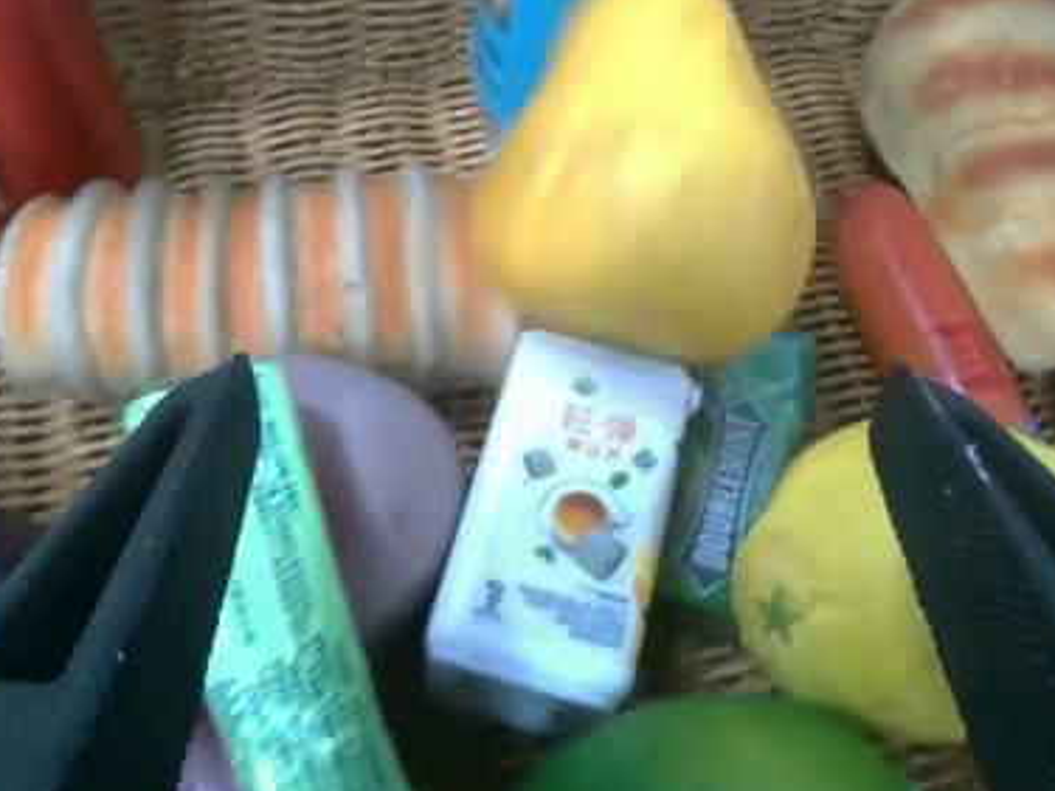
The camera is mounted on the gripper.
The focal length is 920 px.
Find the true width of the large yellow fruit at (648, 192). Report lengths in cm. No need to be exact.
~6 centimeters
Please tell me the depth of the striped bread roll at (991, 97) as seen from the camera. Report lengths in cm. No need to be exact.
~24 centimeters
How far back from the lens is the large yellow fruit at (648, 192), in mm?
~172 millimeters
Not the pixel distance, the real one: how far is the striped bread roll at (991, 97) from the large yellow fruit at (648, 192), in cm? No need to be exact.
~13 centimeters
